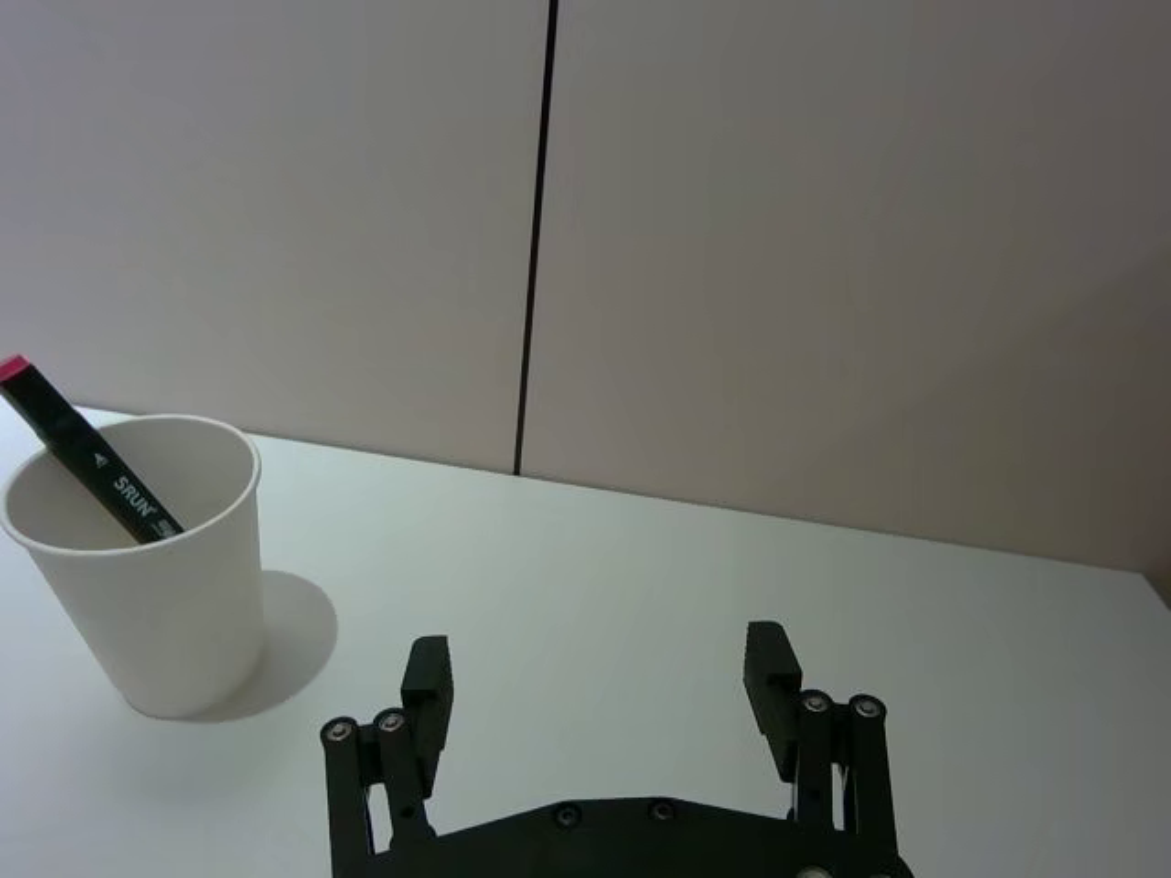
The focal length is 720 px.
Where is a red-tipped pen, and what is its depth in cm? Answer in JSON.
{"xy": [92, 460], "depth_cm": 28.6}
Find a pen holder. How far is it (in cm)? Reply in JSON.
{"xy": [149, 569], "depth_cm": 25.7}
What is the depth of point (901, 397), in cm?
41.9
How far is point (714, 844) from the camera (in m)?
0.112
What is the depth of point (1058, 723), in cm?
37.6
